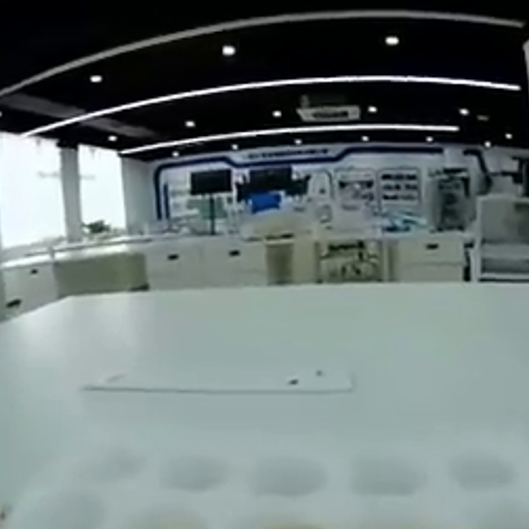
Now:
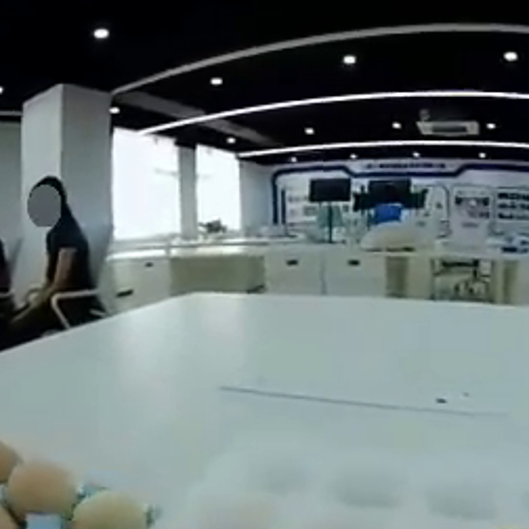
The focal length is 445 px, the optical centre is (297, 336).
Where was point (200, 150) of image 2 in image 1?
[82, 149]
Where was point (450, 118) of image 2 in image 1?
[331, 104]
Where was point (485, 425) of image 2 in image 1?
[340, 401]
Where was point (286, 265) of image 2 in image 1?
[167, 260]
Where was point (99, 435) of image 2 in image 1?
out of view
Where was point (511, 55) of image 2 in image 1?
[392, 40]
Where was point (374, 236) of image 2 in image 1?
[254, 225]
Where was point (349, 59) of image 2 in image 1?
[228, 50]
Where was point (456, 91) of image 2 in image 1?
[337, 77]
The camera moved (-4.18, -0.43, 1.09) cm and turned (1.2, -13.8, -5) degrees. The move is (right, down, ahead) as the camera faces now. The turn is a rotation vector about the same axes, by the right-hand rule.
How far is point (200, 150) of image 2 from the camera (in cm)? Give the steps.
In image 1: (82, 149)
Lens distortion: too large to triangulate
Depth ≈ 593.9 cm
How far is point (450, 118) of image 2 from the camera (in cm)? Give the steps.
In image 1: (331, 104)
Lens distortion: too large to triangulate
Depth ≈ 535.2 cm
